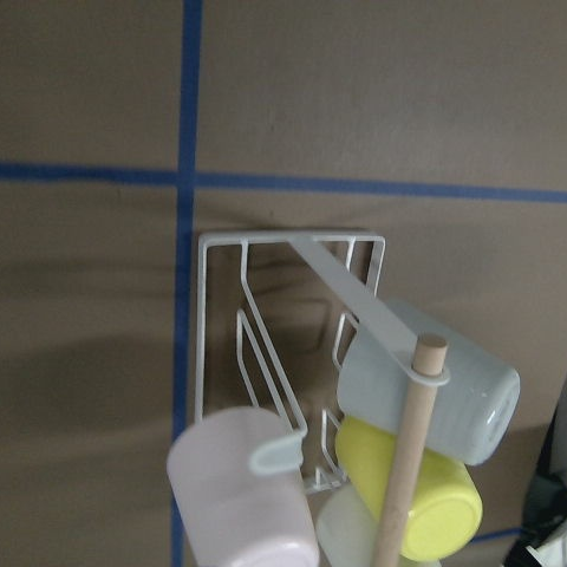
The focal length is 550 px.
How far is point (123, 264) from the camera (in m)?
0.34
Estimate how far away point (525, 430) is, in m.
0.59
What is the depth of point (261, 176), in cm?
34.8
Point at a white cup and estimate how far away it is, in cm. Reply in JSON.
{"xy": [246, 519], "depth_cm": 25.6}
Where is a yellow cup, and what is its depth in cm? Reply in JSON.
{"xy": [445, 507], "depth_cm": 30.1}
